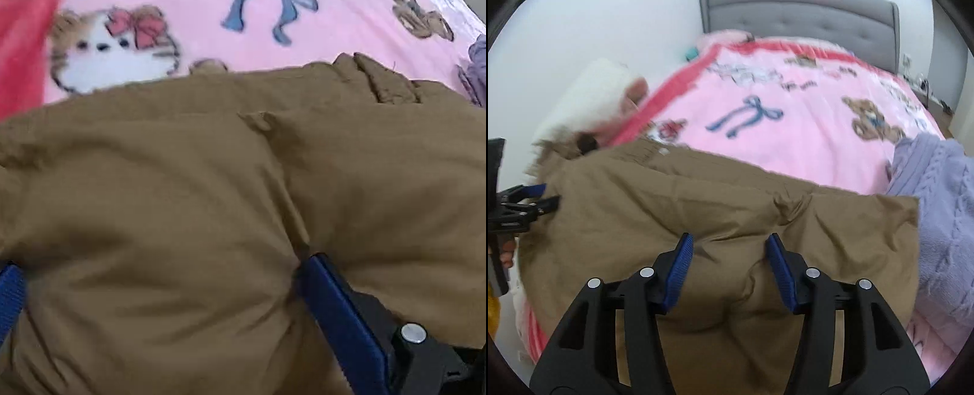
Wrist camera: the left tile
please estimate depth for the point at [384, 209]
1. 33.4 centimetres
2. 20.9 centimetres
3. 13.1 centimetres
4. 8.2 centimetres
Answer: 3.
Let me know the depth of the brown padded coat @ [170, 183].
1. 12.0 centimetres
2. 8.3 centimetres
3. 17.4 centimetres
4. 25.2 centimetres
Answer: 1.
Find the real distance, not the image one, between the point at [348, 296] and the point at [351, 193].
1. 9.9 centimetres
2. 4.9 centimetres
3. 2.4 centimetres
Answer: 2.
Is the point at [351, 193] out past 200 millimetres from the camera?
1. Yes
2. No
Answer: 2.
